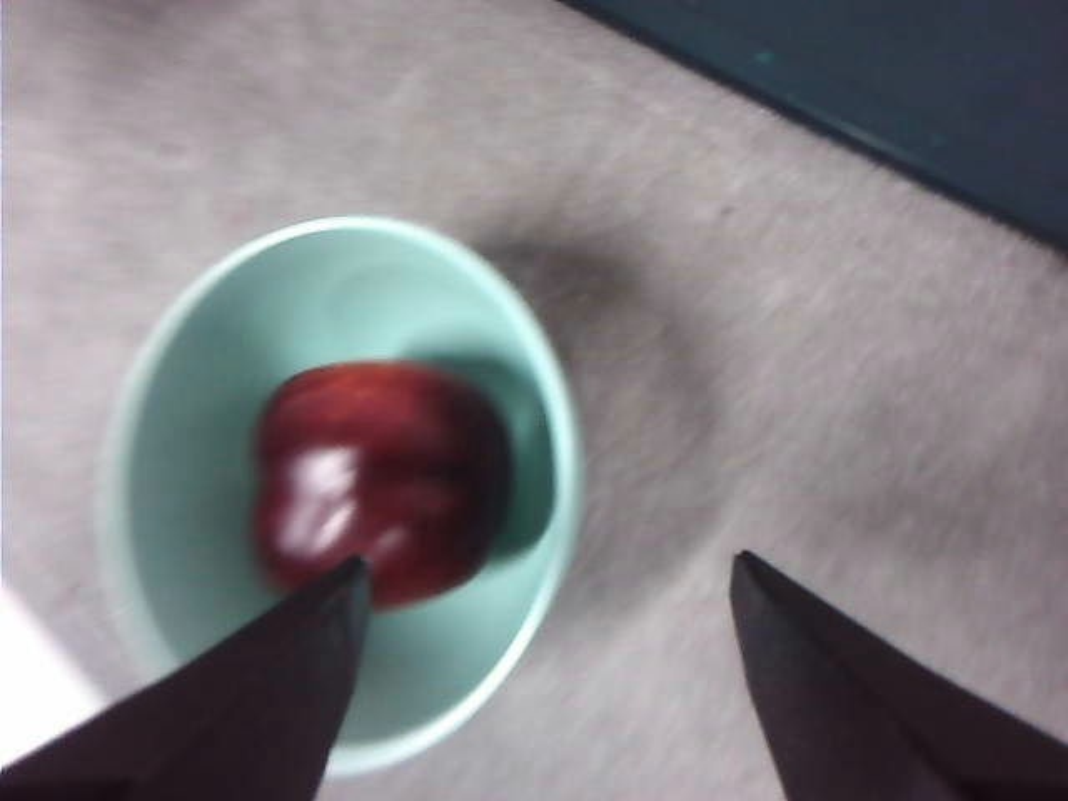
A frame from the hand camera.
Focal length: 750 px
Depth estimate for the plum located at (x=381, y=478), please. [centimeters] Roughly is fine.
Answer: 17 centimeters
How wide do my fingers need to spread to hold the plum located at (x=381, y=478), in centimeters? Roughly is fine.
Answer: 6 centimeters
